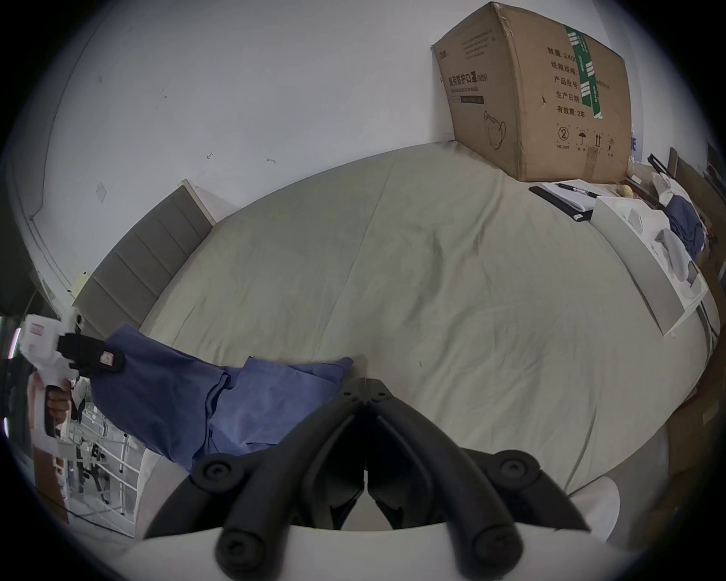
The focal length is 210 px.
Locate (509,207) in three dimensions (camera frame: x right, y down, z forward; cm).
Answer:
(30.2, -17.1, 35.4)

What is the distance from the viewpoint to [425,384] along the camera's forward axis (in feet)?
0.689

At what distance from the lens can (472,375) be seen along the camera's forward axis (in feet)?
0.648

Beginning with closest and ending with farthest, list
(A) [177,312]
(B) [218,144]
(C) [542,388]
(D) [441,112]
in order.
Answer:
(C) [542,388] < (A) [177,312] < (D) [441,112] < (B) [218,144]

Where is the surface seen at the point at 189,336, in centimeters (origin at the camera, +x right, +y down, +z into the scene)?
(-42.4, 11.0, 40.8)

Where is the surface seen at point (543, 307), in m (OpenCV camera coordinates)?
(0.231, 0.021, 0.211)

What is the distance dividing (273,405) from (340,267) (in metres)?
0.249

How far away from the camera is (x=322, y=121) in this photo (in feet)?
2.637

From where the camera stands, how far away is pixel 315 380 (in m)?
0.234

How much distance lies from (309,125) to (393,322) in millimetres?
1034

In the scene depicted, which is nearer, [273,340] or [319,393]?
[319,393]

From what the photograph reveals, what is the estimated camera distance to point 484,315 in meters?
0.237

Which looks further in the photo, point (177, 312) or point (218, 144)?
point (218, 144)

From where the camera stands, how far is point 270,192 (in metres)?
1.077

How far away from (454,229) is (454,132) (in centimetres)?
82.8

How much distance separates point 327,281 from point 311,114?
92.6 centimetres

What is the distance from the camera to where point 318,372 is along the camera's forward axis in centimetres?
24.3

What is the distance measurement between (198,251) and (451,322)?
1152 mm

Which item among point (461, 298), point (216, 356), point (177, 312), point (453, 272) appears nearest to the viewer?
point (461, 298)

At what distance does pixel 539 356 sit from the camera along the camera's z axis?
0.589 feet

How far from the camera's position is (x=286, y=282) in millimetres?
406

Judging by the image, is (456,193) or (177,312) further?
(177,312)

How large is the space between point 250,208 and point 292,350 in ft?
3.290
